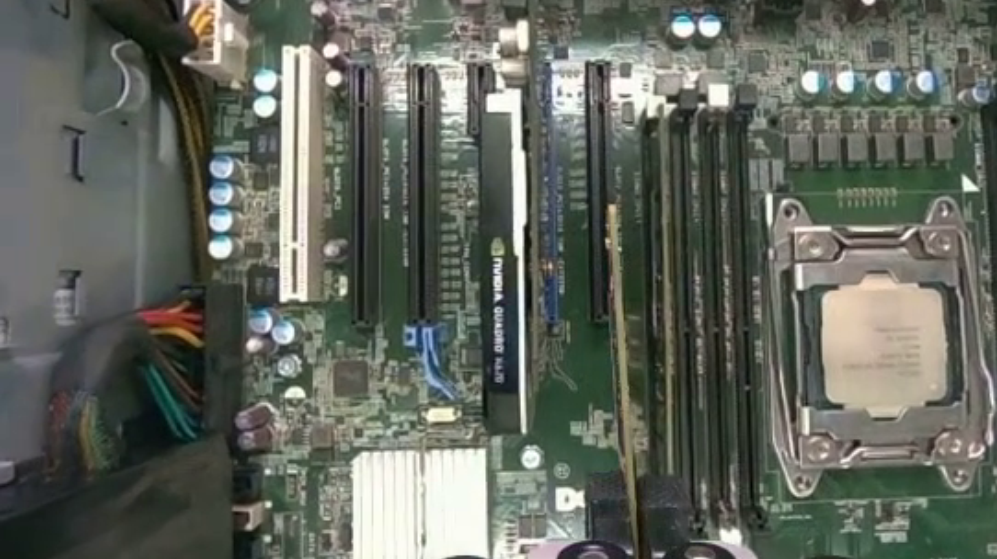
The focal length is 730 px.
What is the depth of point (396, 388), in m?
0.250
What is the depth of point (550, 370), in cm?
25.2
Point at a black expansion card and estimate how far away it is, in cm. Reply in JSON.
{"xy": [503, 271], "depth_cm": 18.5}
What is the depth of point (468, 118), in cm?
25.3
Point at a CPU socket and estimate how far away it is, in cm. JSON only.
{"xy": [880, 342], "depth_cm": 24.9}
